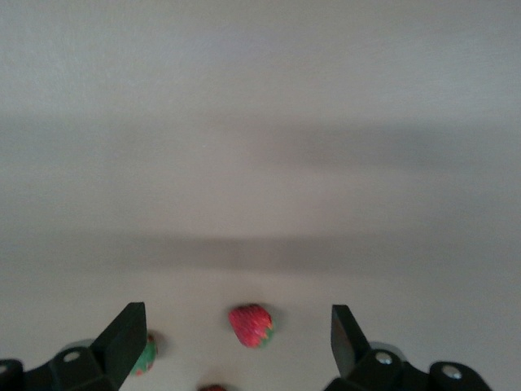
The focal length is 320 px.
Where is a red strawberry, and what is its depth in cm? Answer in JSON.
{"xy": [250, 321], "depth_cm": 25.2}
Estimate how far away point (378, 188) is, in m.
0.238
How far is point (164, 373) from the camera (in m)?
0.285
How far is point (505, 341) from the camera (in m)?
0.283
